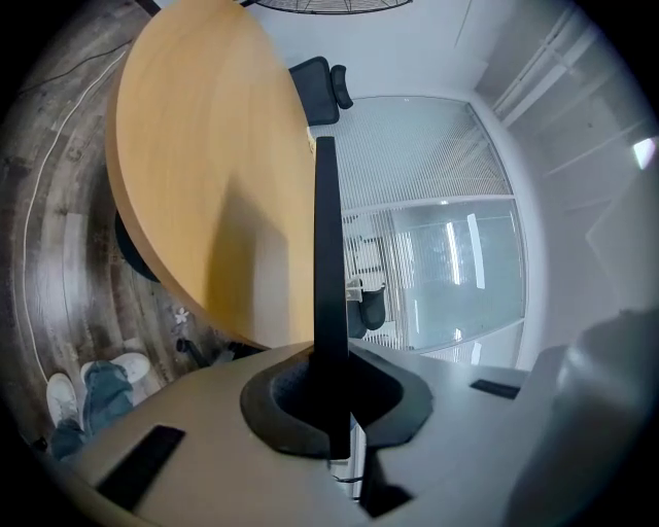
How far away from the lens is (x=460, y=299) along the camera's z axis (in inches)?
36.89

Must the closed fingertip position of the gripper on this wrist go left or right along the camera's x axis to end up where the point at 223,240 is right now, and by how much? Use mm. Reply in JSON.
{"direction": "left", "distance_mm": 100}

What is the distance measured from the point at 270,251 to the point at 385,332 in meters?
1.076

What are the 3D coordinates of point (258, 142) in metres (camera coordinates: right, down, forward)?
(-0.106, -0.179, 0.185)

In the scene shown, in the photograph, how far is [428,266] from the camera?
97.3 cm

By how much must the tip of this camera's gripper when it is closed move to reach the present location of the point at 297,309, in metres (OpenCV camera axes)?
(-0.064, 0.026, 0.144)

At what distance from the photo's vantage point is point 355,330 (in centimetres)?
91.4

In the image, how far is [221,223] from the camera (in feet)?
0.384

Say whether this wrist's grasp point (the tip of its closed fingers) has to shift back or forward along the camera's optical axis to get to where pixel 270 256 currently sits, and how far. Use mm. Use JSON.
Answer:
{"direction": "forward", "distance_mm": 85}

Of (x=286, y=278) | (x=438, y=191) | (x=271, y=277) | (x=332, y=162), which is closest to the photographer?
(x=332, y=162)

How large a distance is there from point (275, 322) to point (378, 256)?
36.80 inches

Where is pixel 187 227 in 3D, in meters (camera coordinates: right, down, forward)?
(-0.099, -0.024, 0.084)

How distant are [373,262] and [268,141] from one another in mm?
925

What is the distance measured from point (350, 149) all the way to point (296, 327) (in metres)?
1.234

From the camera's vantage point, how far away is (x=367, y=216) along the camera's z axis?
1.021 meters

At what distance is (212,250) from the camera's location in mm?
105

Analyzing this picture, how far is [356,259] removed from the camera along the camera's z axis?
103.9 centimetres

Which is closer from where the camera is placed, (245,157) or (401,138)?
(245,157)

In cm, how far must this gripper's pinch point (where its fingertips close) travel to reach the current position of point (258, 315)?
9.3

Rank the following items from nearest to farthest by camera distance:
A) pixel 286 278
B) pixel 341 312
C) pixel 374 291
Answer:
pixel 341 312
pixel 286 278
pixel 374 291

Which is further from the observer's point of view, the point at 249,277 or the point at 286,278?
the point at 286,278

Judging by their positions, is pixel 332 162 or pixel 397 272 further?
pixel 397 272

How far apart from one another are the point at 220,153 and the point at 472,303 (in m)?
1.492

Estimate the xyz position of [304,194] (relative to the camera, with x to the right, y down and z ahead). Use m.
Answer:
(-0.076, -0.201, 0.428)

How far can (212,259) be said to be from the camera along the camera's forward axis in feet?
0.341

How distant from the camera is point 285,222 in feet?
0.857

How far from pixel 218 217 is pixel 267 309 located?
0.358 ft
